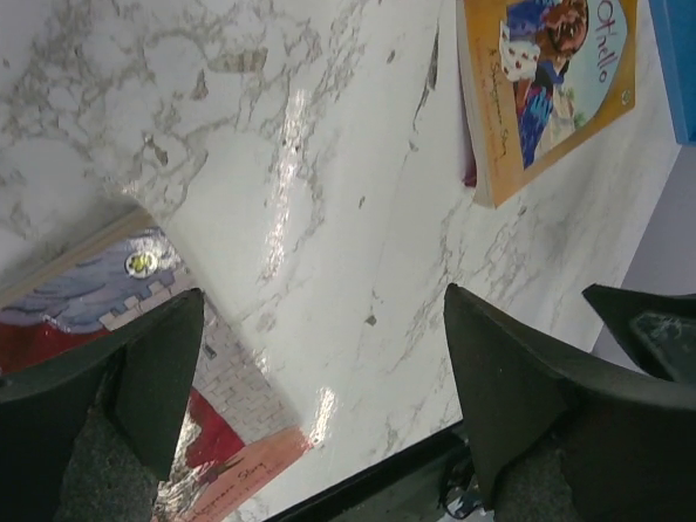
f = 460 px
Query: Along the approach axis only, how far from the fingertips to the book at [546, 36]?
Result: Looks like 0.212 meters.
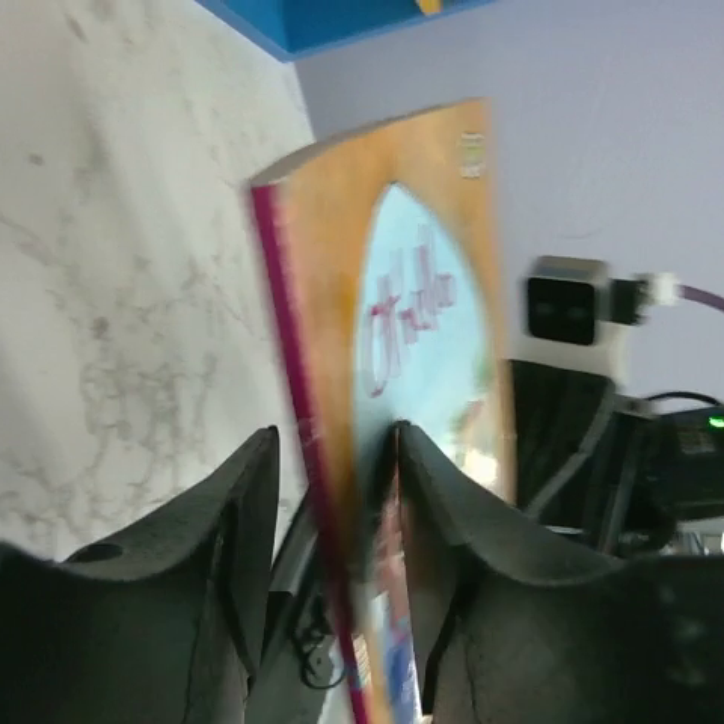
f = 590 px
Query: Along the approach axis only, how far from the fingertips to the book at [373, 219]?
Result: Looks like 0.025 meters.
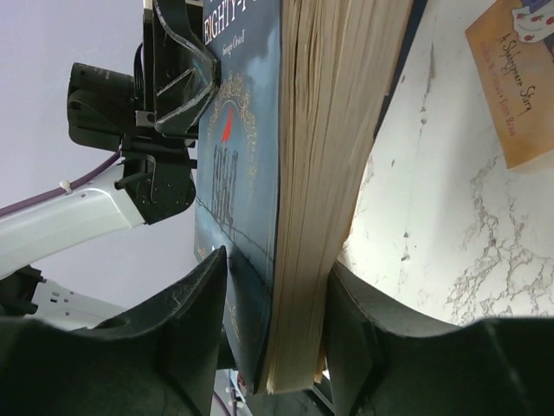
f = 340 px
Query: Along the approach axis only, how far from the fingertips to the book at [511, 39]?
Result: Looks like 0.140 meters.
